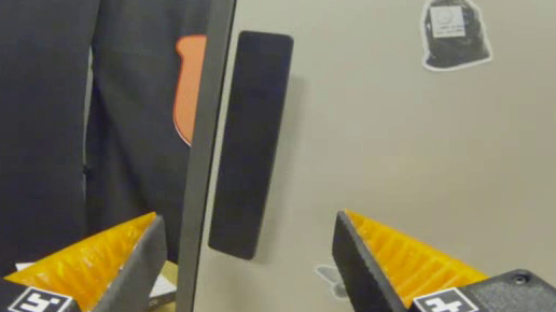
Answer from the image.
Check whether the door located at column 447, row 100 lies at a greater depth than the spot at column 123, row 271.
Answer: Yep.
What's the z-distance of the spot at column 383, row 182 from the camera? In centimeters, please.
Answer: 21 centimeters.
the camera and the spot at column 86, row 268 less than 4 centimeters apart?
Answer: Nope.
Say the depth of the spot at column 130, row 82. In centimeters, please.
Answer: 77 centimeters.
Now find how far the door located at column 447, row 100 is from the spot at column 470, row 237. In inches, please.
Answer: 4 inches.
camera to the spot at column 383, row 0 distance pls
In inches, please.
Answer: 7 inches.
